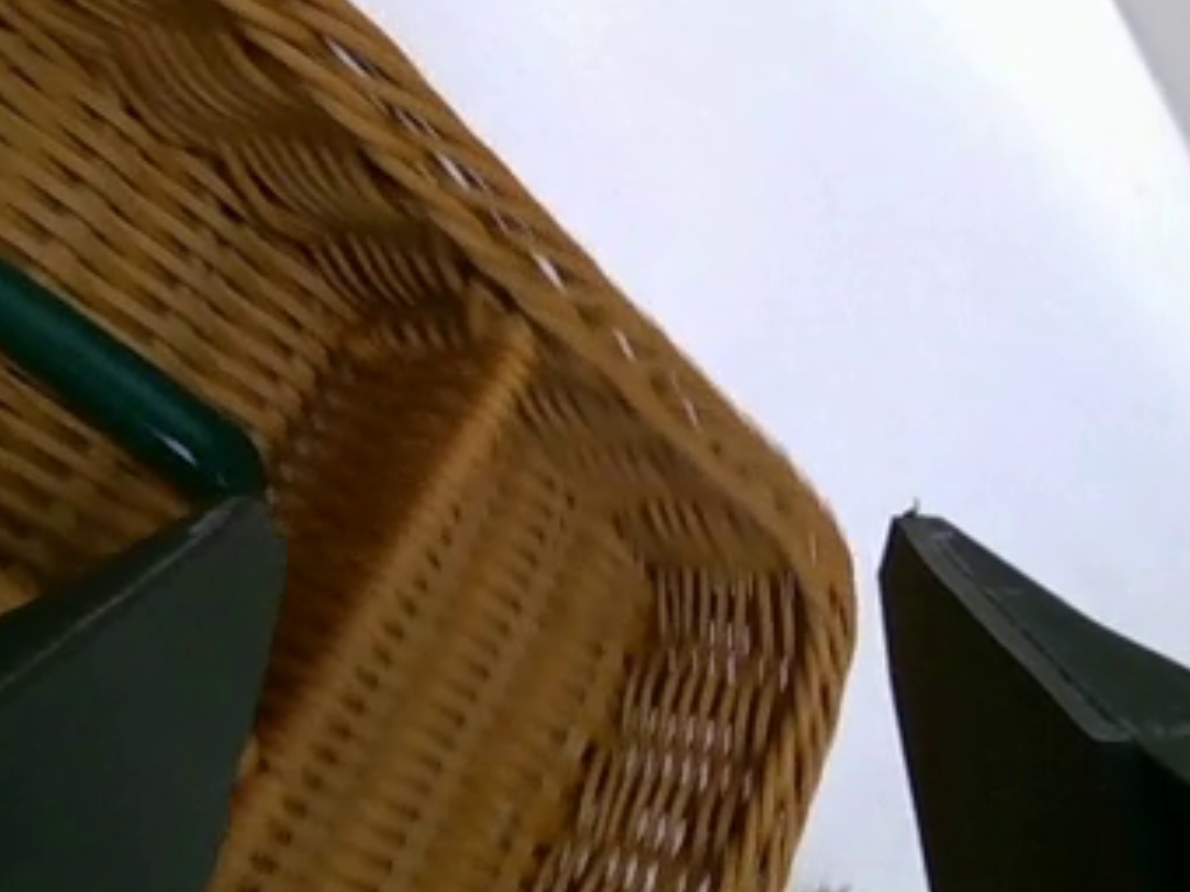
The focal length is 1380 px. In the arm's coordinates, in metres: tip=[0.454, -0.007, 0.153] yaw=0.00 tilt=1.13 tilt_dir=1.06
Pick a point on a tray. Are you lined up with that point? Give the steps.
Tray: pixel (677, 494)
Spot straight below the gripper: (56, 491)
Offset right in the image ≈ 0.122 m
Offset up in the image ≈ -0.002 m
Image right, in the arm's axes = (cos(yaw), sin(yaw)) = (cos(0.00), sin(0.00)) = (1.000, 0.000)
Image up, in the arm's axes = (-sin(yaw), cos(yaw)) = (0.000, 1.000)
Move = offset right · image right + offset up · image up = 0.122 · (1.000, 0.000) + (-0.002) · (0.000, 1.000) = (0.122, -0.002) m
Goal = tip + move = (0.454, -0.007) + (0.122, -0.002) = (0.576, -0.009) m
Distance to move = √(0.122² + (-0.002)²) = 0.122 m
Lined up (within 0.02 m)? 0.122 ≥ 0.02, so no
